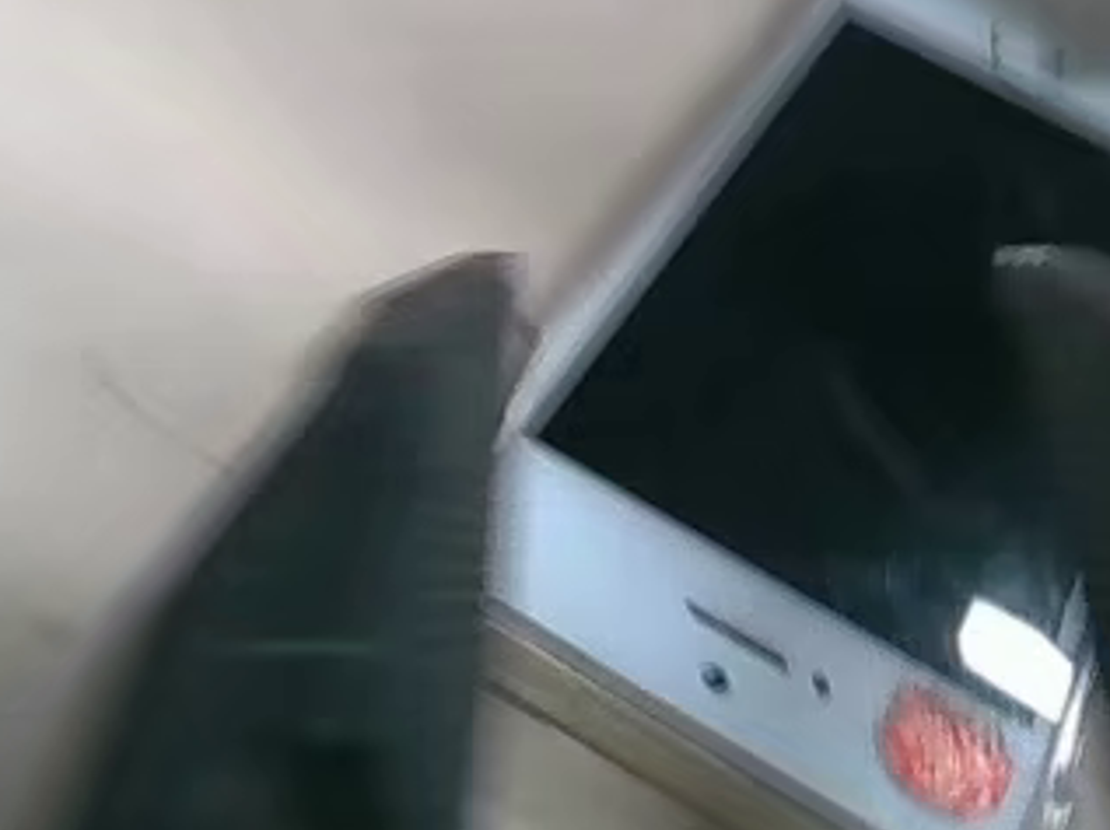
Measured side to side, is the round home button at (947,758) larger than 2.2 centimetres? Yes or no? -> no
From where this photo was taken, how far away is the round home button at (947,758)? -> roughly 11.8 centimetres
